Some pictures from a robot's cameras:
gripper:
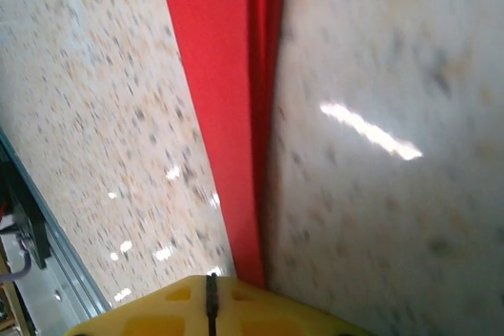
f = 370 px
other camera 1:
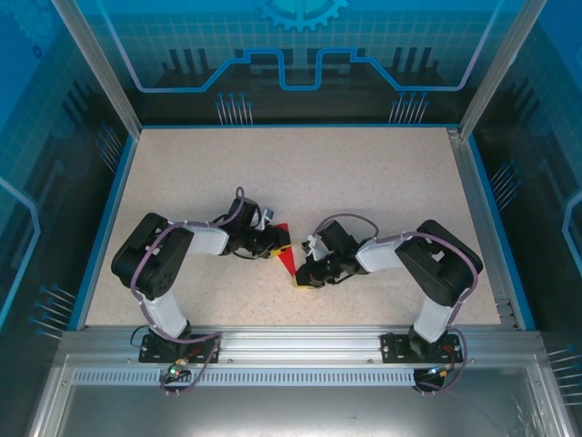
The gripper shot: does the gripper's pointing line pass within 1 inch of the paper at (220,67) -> no
